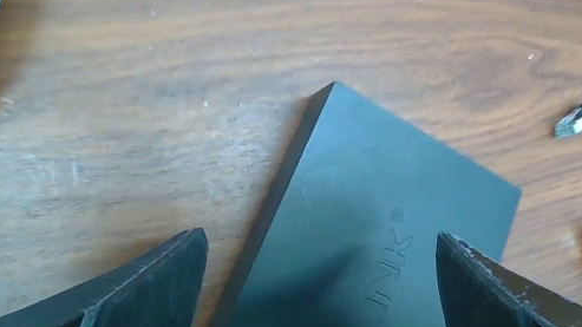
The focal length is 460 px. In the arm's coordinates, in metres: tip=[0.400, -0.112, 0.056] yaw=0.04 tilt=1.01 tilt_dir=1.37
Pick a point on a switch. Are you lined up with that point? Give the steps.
Switch: pixel (361, 281)
Going straight down, the gripper lands at: (304, 240)
Offset right in the picture ≈ 0.023 m
Offset up in the picture ≈ -0.016 m
Picture right, in the arm's axes = (cos(yaw), sin(yaw)) = (cos(0.04), sin(0.04)) = (0.999, 0.040)
Picture up, in the arm's axes = (-sin(yaw), cos(yaw)) = (-0.040, 0.999)
Move = offset right · picture right + offset up · picture up = 0.023 · (0.999, 0.040) + (-0.016) · (-0.040, 0.999) = (0.024, -0.015) m
Target = tip + move = (0.400, -0.112) + (0.024, -0.015) = (0.424, -0.127) m
Length of the move = √(0.024² + (-0.015)²) = 0.028 m
Lined up (within 0.02 m)? 0.028 ≥ 0.02, so no
